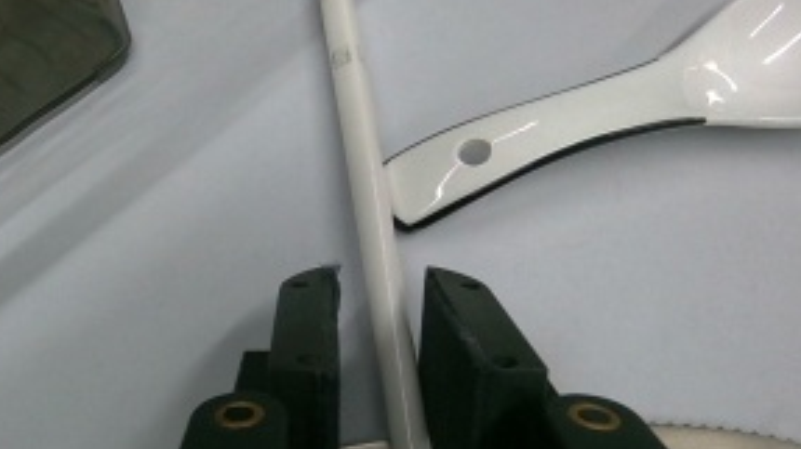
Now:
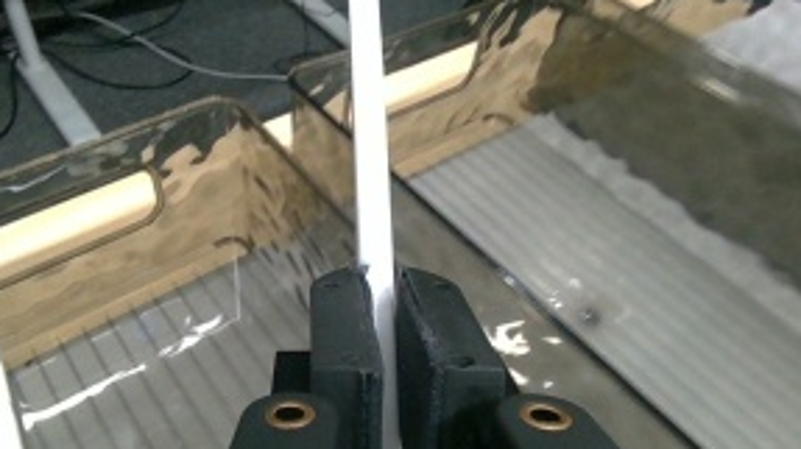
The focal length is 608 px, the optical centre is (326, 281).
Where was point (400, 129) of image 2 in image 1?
out of view
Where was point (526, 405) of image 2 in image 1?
on the gripper
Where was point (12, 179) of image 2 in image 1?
out of view
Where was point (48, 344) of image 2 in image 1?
out of view
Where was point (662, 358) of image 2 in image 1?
out of view
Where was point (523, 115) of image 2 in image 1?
out of view
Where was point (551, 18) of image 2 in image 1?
out of view
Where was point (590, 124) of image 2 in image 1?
out of view
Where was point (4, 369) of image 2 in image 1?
out of view
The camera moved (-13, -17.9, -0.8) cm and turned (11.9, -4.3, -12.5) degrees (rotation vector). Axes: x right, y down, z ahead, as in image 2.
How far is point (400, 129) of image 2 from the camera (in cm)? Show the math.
Match in image 1: out of view, so can't triangulate
Depth by eye ~ 30.3 cm
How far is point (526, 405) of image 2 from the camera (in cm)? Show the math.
Match in image 1: it moves with the camera, so can't triangulate
Depth by eye ~ 7.4 cm
